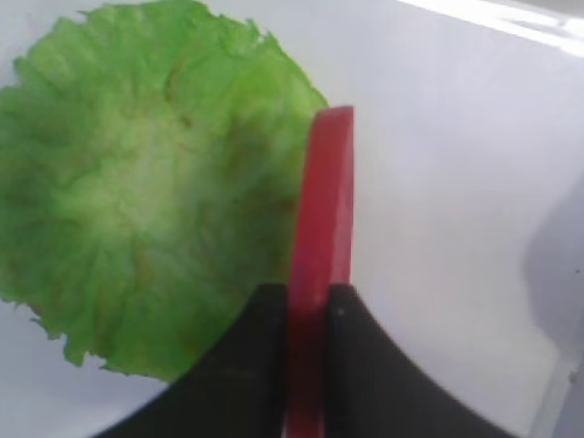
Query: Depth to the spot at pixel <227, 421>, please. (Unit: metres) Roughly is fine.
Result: 0.07 m
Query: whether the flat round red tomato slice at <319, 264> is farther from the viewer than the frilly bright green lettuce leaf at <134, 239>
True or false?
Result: False
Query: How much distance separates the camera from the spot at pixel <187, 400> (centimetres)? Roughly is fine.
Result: 8 cm
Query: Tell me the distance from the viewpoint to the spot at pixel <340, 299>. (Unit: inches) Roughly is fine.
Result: 4 in
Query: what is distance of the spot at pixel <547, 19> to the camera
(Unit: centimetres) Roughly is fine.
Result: 20 cm
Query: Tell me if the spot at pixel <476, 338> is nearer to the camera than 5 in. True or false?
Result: False
